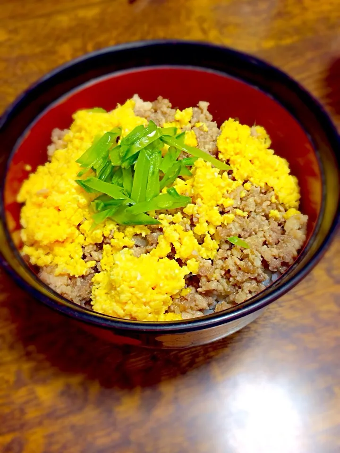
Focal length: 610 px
From the viewpoint of this photo, the green herb garnish at x=139, y=173 is 241 mm away.
In the real world, the longest dimension of the chopped green onion at x=194, y=152 is about 31 mm.
As the crow flies, the chopped green onion at x=194, y=152 to the green herb garnish at x=139, y=173 is 25 mm.
